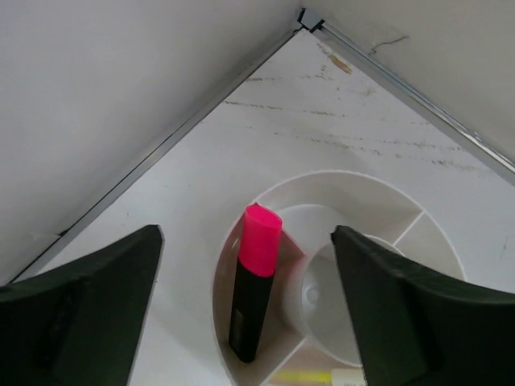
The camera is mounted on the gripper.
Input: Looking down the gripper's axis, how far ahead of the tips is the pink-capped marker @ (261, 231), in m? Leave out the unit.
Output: 0.010
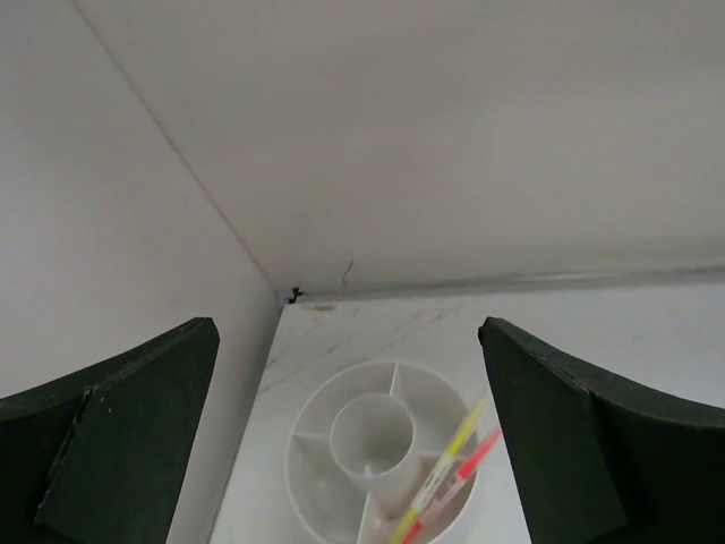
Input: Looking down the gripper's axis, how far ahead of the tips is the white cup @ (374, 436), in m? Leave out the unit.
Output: 0.040
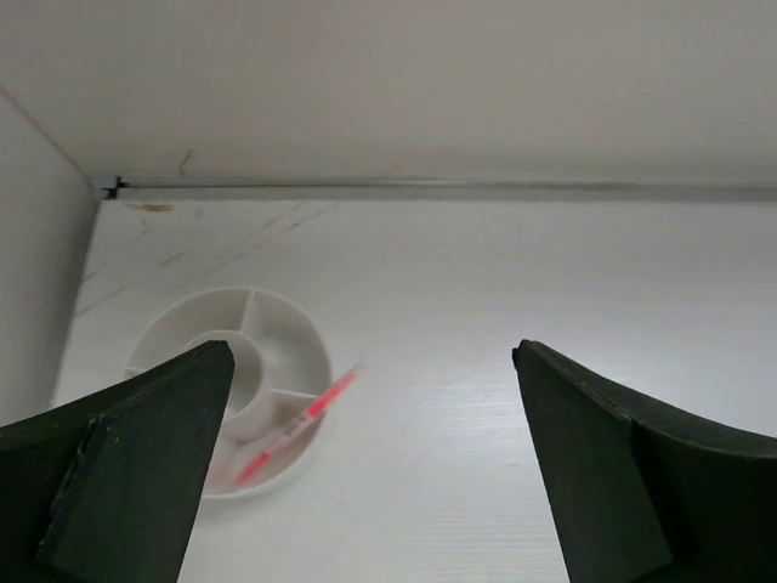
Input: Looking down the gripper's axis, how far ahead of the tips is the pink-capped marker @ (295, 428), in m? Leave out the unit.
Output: 0.055
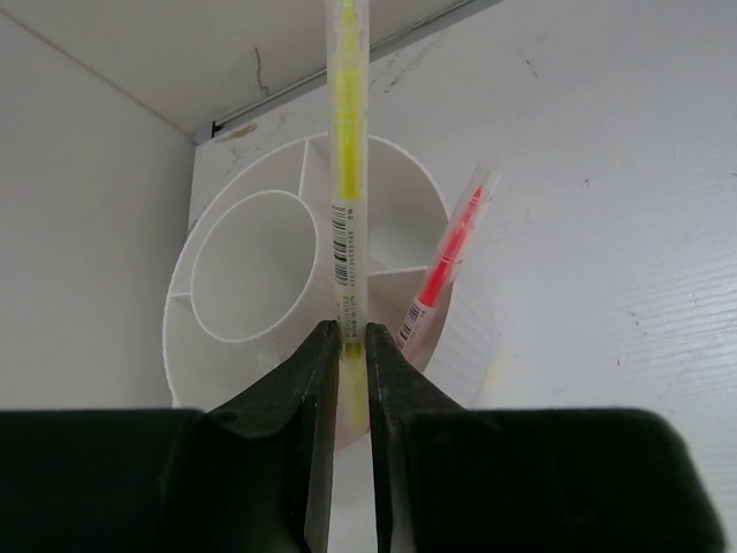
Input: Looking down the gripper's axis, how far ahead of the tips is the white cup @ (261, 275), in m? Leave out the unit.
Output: 0.049
